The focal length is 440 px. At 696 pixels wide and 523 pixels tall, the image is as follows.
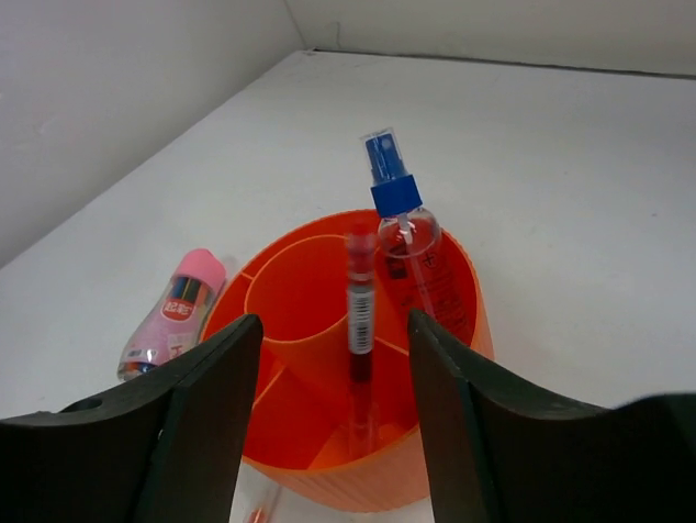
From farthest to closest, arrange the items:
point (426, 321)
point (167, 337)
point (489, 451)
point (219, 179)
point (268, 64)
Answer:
point (268, 64) > point (219, 179) > point (167, 337) > point (426, 321) > point (489, 451)

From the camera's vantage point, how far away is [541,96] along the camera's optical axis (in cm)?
42.1

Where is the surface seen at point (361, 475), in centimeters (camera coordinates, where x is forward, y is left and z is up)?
(16.6, -0.5, -8.3)

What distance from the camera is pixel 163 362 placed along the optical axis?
1.019 feet

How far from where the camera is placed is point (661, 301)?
245 mm

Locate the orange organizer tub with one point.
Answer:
(370, 481)

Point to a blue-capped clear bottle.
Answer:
(405, 245)

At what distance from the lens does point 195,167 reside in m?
0.594

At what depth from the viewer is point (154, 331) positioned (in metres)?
0.319

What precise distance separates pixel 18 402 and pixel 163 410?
1.404 ft

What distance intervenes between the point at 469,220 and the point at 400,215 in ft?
0.496

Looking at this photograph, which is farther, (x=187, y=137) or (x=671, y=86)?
(x=187, y=137)

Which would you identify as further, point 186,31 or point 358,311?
point 186,31

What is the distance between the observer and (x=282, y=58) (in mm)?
798

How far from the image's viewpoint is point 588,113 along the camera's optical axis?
0.378 m

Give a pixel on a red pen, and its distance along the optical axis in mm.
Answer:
(359, 311), 167 mm

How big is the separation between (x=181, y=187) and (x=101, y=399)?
533 mm

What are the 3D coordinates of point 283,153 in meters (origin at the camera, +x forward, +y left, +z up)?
(0.530, 0.078, 0.132)

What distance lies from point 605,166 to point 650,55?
0.531 feet

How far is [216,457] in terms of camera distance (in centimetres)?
9.9
